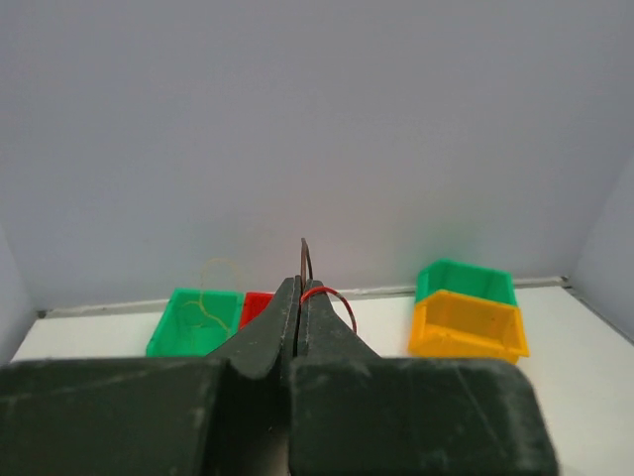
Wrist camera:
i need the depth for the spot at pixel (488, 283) Approximately 80.1 centimeters
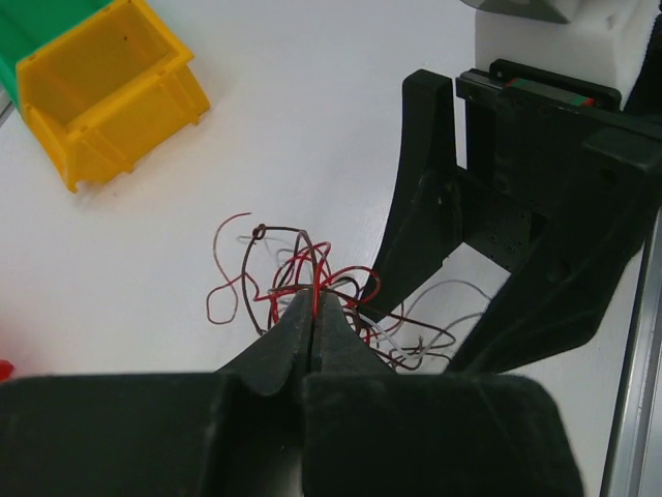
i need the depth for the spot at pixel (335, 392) Approximately 3.3 centimeters
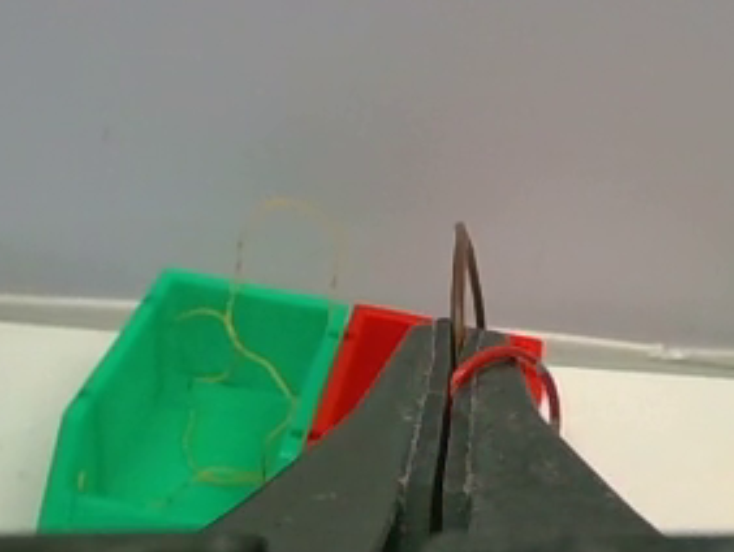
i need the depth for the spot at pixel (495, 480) Approximately 8.9 centimeters
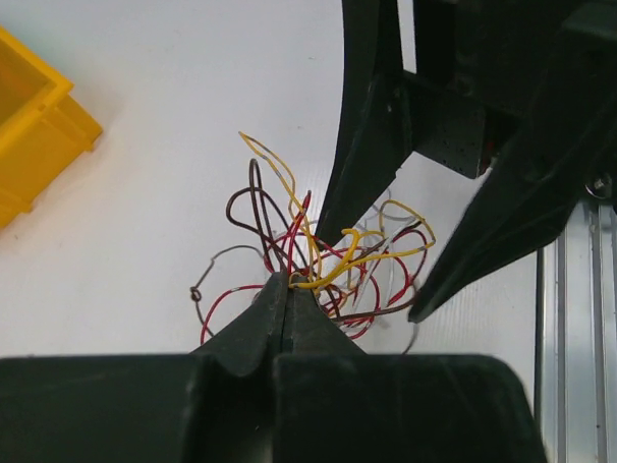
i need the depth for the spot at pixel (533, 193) Approximately 13.0 centimeters
